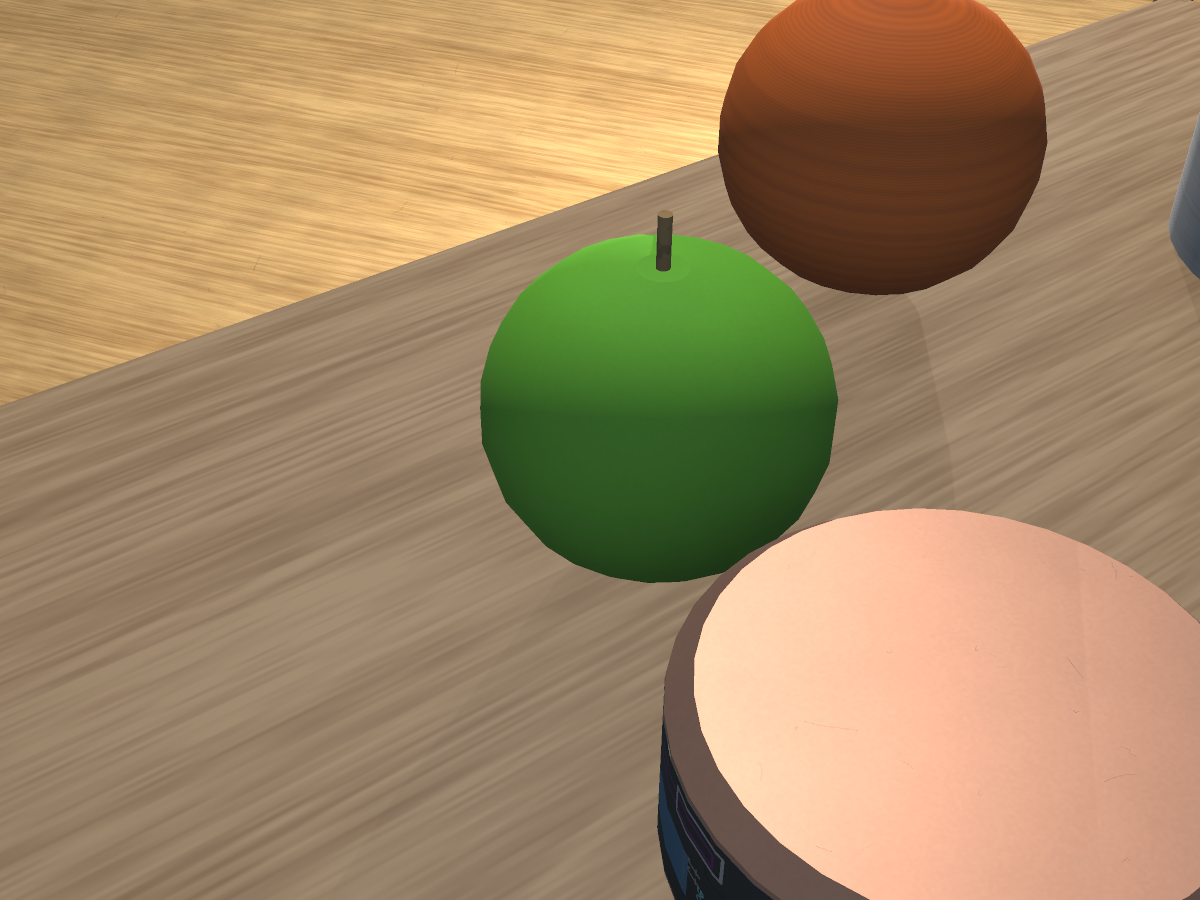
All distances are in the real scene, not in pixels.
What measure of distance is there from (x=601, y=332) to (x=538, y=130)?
952 mm

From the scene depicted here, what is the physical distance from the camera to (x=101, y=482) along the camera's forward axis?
0.952 feet

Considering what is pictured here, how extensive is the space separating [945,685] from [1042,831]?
0.084ft

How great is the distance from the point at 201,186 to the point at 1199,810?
3.278 feet

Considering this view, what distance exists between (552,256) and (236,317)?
0.631 m

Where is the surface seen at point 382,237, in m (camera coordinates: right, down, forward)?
(-0.153, -0.150, 1.027)

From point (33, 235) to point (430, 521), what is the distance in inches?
33.26

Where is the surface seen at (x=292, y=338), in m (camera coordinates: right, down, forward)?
(-0.070, -0.025, 0.330)

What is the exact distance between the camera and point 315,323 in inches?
13.17

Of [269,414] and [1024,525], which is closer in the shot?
[1024,525]

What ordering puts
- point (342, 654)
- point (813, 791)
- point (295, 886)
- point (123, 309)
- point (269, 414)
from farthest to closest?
point (123, 309) → point (269, 414) → point (342, 654) → point (295, 886) → point (813, 791)

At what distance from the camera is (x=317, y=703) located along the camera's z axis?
24.6 centimetres

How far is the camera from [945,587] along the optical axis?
21.8cm

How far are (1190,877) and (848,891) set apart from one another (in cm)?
4.2

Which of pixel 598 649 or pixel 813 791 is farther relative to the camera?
pixel 598 649

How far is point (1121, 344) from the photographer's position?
1.084ft

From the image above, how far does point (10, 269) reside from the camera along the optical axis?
3.249ft

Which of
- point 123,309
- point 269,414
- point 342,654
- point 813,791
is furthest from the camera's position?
point 123,309

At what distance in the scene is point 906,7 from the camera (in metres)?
0.309

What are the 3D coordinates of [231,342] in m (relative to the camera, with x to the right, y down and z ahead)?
(-0.083, -0.024, 0.328)

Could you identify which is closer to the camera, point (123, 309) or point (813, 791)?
point (813, 791)

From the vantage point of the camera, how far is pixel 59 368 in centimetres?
90.1

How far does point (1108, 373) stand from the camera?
32.2 cm
